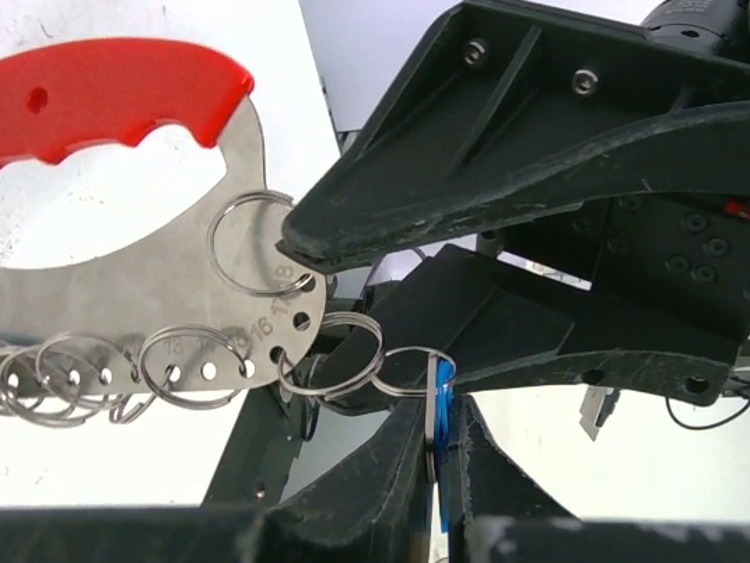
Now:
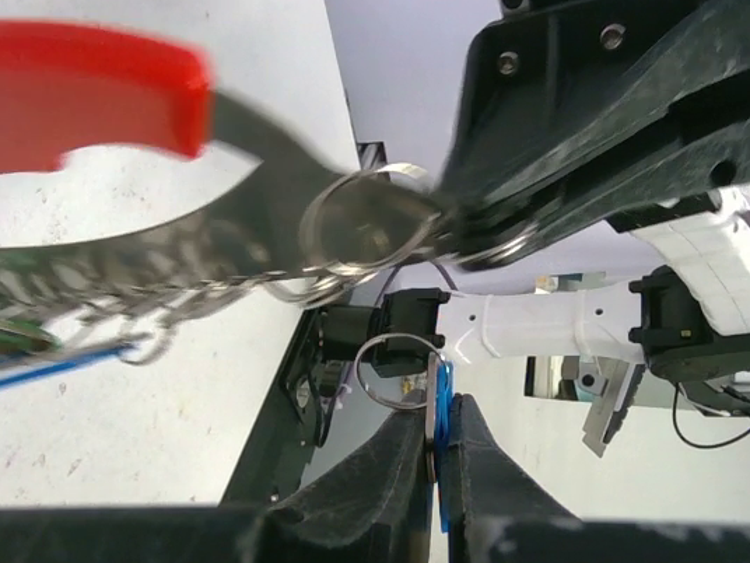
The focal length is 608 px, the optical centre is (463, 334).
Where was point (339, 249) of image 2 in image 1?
moved
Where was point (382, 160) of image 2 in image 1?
hidden
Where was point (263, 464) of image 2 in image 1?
[247, 461]
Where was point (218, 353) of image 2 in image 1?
hidden
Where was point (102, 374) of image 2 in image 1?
hidden
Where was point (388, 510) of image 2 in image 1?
on the gripper
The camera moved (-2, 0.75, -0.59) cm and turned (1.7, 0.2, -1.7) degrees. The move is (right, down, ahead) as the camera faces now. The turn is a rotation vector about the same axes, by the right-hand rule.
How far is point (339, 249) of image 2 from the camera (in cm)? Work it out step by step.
Same point in image 1: it moved, so can't triangulate
Estimated depth ≈ 13.9 cm
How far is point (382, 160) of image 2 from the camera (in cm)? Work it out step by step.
Same point in image 1: hidden, so can't triangulate
Estimated depth ≈ 84.2 cm
